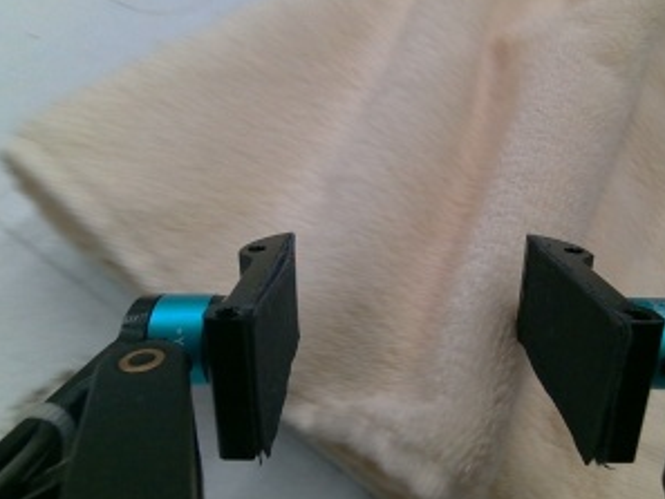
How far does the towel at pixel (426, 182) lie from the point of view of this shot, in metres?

about 0.173 metres

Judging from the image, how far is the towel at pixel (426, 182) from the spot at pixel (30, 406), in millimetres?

about 136 millimetres

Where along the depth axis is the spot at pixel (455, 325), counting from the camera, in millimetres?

about 127 millimetres

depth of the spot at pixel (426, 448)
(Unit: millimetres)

about 97 millimetres

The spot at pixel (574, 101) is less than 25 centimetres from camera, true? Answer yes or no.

yes

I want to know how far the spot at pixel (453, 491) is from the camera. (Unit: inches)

about 3.6 inches

